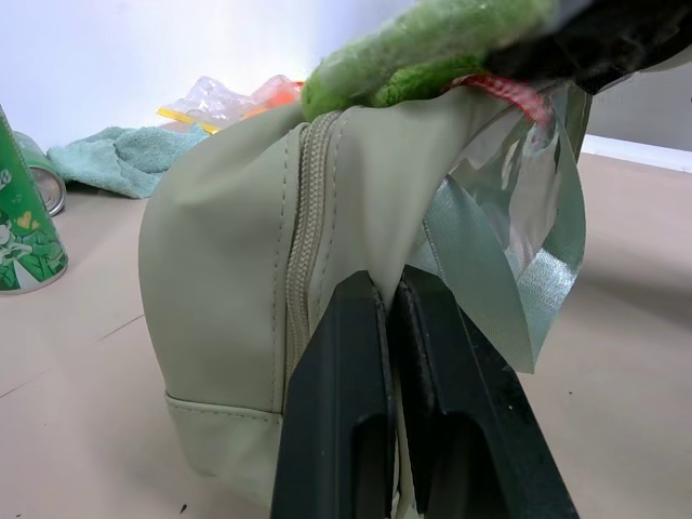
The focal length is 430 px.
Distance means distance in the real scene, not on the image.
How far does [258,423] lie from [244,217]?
0.06m

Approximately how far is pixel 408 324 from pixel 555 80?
0.287ft

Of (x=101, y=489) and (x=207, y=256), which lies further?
(x=101, y=489)

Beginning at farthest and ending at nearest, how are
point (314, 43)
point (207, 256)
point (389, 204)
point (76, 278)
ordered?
point (314, 43) → point (76, 278) → point (207, 256) → point (389, 204)

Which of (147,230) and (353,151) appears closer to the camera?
(353,151)

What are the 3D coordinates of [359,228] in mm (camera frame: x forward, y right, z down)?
(101, 3, -7)

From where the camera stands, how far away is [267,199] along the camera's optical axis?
10.7 cm

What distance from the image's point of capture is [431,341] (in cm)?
6.7

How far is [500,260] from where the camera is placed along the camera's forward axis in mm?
131

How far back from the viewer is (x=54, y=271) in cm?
31.4

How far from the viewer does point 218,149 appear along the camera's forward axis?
12.8 centimetres

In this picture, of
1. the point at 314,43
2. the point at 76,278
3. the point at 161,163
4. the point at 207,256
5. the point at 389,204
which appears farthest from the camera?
the point at 314,43

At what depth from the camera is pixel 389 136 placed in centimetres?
10.1

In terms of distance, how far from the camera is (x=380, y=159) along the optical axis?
0.324ft

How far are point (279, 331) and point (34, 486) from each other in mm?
162

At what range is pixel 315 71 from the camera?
11.6cm

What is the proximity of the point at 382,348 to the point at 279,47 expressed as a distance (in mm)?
836

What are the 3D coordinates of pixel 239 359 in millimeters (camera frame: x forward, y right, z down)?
(120, -30, 28)

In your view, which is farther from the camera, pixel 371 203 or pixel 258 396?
pixel 258 396

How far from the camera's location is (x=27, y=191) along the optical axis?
11.41 inches

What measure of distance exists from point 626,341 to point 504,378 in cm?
24.5

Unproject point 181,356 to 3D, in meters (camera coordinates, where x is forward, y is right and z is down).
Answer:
(0.127, -0.049, 0.029)

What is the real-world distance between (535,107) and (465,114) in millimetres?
24
